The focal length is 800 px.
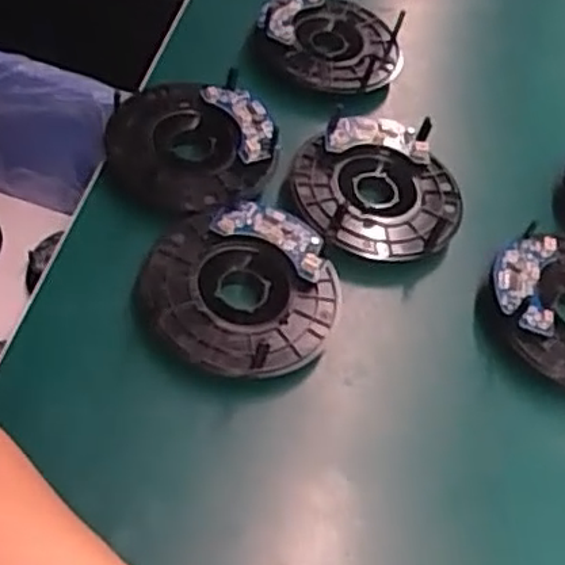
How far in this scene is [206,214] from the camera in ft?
1.46

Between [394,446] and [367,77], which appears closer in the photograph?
[394,446]

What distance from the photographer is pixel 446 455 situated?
0.41m

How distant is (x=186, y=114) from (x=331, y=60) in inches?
4.78

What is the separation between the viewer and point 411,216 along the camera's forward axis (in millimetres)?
472

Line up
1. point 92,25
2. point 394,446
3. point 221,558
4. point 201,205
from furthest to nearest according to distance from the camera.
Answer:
point 92,25
point 201,205
point 394,446
point 221,558

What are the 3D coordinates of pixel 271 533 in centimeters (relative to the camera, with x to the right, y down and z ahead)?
(-0.5, 11.3, 37.0)

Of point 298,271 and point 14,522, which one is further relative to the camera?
point 298,271

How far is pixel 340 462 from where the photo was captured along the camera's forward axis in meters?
0.40

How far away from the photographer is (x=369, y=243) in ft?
1.52

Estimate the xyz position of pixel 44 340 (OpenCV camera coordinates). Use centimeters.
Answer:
(-12.2, 3.0, 40.6)

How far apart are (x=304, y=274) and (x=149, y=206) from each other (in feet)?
0.32

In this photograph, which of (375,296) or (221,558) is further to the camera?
(375,296)

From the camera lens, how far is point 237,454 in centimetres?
39.0

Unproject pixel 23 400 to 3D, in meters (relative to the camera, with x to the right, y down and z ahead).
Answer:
(-0.126, 0.057, 0.387)

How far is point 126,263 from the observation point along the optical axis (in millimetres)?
428

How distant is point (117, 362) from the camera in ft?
1.33

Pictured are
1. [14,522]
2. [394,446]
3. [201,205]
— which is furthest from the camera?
[201,205]

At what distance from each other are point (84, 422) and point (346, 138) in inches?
9.09

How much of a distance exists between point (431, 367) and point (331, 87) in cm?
20.6

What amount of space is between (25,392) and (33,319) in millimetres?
42

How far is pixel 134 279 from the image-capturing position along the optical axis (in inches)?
16.65
